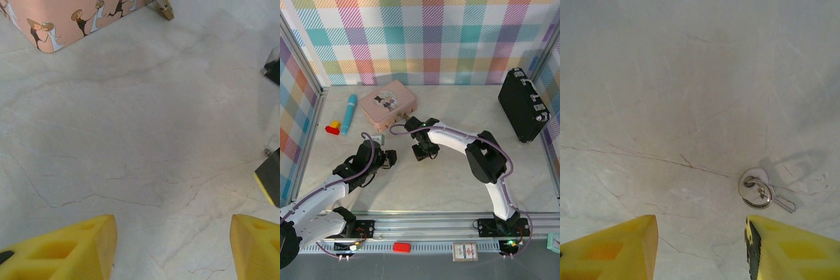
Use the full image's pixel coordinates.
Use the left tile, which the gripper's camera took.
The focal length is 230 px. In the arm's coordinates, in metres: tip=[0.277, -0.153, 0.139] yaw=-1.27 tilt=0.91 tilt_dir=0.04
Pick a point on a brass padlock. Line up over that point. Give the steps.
Brass padlock: pixel (166, 8)
Where the gripper would land: (129, 234)
Offset right in the image: about 0.022 m
Offset up in the image: about 0.253 m
Image right, in the arm's axes = (cos(yaw), sin(yaw)) = (cos(-1.27), sin(-1.27)) = (0.296, -0.955)
Image up, in the arm's axes = (-sin(yaw), cos(yaw)) = (0.955, 0.296)
Move = offset right * image right + offset up * image up = 0.022 * (0.296, -0.955) + 0.253 * (0.955, 0.296) = (0.248, 0.054) m
Goal = tip + move = (0.277, -0.153) + (0.248, 0.054) = (0.525, -0.099) m
Length of the move = sqrt(0.248^2 + 0.054^2) = 0.254 m
Lined up before moving (within 0.02 m)? 0.254 >= 0.02, so no
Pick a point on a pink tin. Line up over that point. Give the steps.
Pink tin: pixel (64, 20)
Where the gripper would land: (129, 234)
Offset right in the image: about -0.079 m
Offset up in the image: about 0.184 m
Image right, in the arm's axes = (cos(yaw), sin(yaw)) = (cos(-1.27), sin(-1.27)) = (0.296, -0.955)
Image up, in the arm's axes = (-sin(yaw), cos(yaw)) = (0.955, 0.296)
Move = offset right * image right + offset up * image up = -0.079 * (0.296, -0.955) + 0.184 * (0.955, 0.296) = (0.152, 0.130) m
Goal = tip + move = (0.277, -0.153) + (0.152, 0.130) = (0.429, -0.023) m
Length of the move = sqrt(0.152^2 + 0.130^2) = 0.200 m
Lined up before moving (within 0.02 m)? 0.200 >= 0.02, so no
